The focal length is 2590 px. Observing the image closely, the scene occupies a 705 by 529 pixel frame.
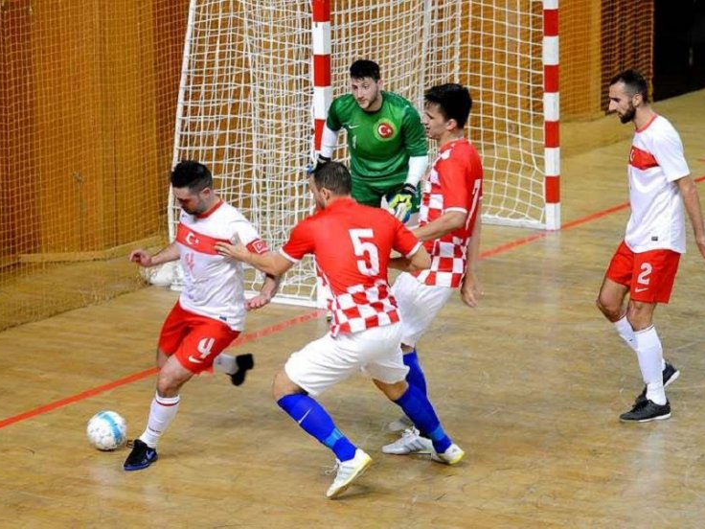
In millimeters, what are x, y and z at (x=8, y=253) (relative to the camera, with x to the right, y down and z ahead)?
(-2925, -94, 21978)

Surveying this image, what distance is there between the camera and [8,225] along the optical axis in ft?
72.1

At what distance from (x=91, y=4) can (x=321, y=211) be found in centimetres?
957

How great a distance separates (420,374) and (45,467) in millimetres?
2072

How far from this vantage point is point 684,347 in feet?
57.4

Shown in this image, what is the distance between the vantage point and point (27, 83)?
71.8ft

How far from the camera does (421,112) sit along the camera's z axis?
23839 mm

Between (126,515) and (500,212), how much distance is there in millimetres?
13097

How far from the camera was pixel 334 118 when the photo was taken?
717 inches

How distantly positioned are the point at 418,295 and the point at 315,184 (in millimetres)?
1385

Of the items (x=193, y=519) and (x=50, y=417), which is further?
(x=50, y=417)

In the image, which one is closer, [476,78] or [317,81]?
[317,81]

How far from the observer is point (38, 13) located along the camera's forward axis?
71.3 feet

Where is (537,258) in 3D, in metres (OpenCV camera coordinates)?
(1.59, -0.05, 22.17)

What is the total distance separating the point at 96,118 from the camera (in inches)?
874

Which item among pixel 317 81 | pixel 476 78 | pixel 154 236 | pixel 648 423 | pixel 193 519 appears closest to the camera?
pixel 193 519

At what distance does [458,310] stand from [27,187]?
15.1 ft

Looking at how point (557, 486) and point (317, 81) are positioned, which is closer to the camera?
point (557, 486)

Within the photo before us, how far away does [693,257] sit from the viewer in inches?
865

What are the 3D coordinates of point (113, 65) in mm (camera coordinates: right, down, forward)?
(-2064, -1716, 22342)

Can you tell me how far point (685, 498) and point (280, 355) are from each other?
5.22m

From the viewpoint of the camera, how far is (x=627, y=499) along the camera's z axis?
12.8 meters

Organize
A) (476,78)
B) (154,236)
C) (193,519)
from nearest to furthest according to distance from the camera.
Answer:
1. (193,519)
2. (154,236)
3. (476,78)
